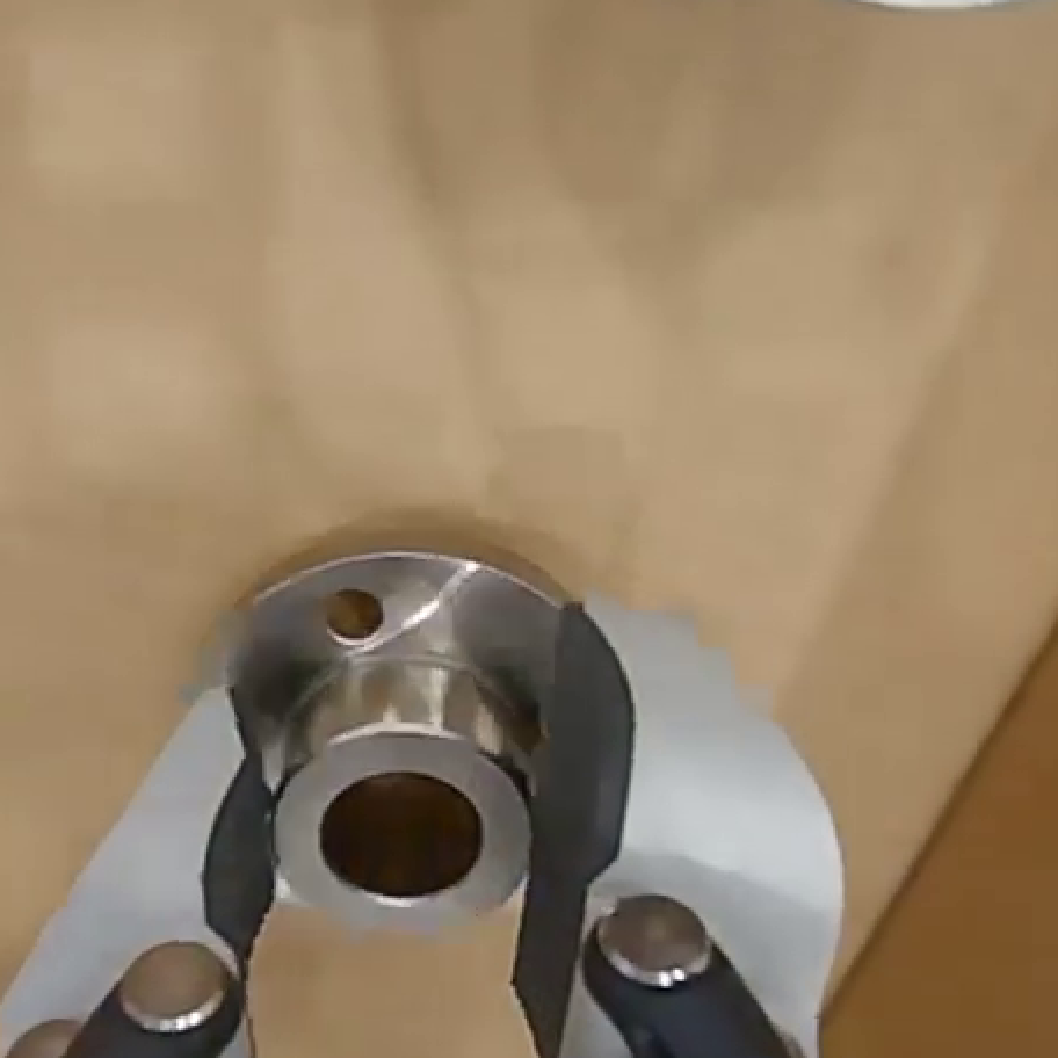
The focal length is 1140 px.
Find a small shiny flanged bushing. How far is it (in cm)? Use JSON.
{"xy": [388, 817], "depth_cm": 13.6}
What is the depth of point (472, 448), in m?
0.145
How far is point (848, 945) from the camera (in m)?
0.178
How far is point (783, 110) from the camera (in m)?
0.128
